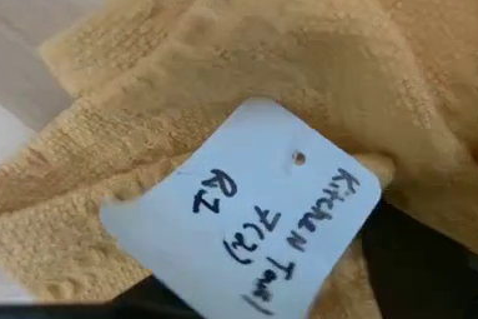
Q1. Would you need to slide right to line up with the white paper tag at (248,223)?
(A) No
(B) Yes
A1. (A)

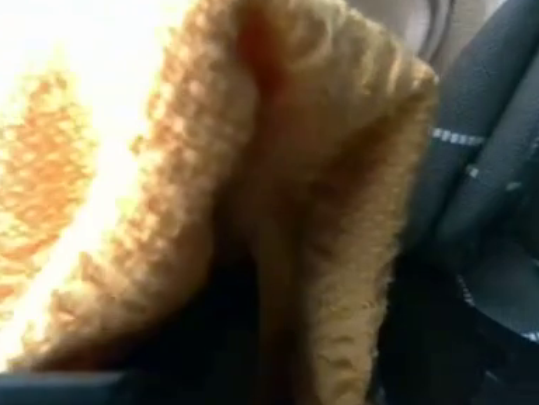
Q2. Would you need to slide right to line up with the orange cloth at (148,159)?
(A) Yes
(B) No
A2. (B)

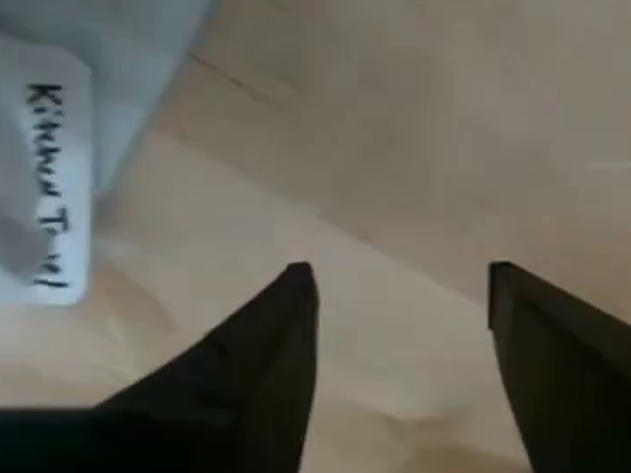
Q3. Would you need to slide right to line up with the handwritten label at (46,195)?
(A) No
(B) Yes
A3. (A)

